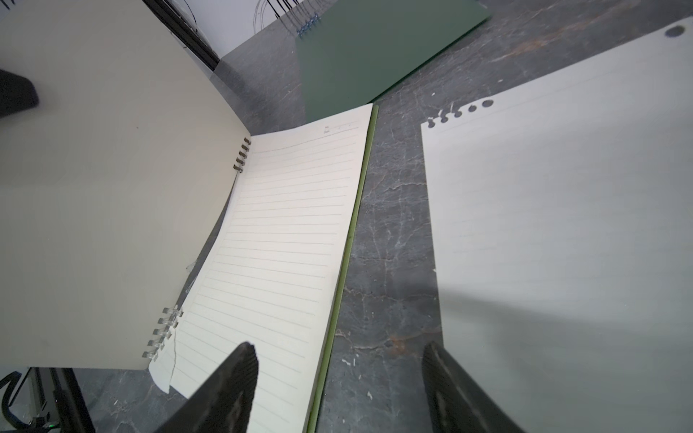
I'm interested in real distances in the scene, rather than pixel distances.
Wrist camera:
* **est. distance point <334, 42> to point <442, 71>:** 20 cm
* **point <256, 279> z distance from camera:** 22 cm
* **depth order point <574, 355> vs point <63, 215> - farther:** point <63, 215>
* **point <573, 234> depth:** 12 cm
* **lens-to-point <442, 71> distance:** 21 cm
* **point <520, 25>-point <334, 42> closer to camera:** point <520, 25>
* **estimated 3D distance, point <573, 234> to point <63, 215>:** 32 cm
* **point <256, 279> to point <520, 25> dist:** 29 cm
